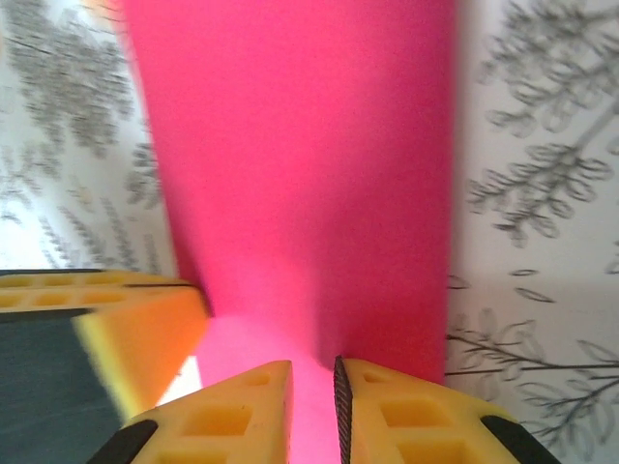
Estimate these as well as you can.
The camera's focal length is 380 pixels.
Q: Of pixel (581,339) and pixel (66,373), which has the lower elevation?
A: pixel (581,339)
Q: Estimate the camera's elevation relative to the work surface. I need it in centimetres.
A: approximately 7.0 cm
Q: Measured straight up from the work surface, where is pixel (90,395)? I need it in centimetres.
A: approximately 4.3 cm
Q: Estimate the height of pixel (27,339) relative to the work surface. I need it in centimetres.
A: approximately 4.9 cm
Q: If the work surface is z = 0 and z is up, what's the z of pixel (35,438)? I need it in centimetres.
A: approximately 5.4 cm
